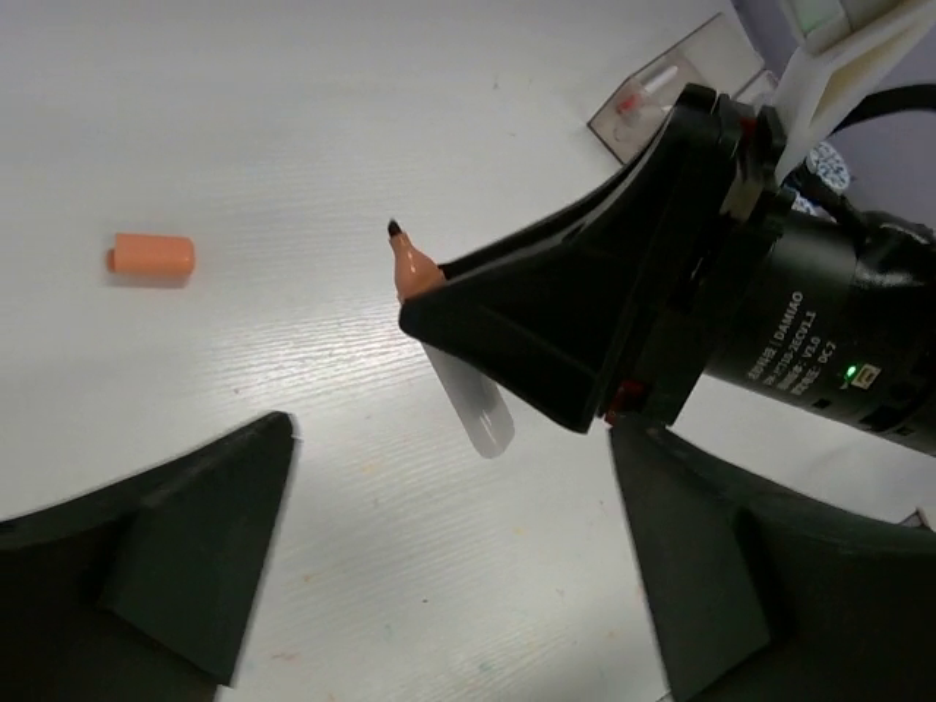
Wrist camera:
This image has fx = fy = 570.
<question>Not the length, the width: how wide is the tiny orange stub? Give it in cm. Number only.</question>
<answer>2.3</answer>
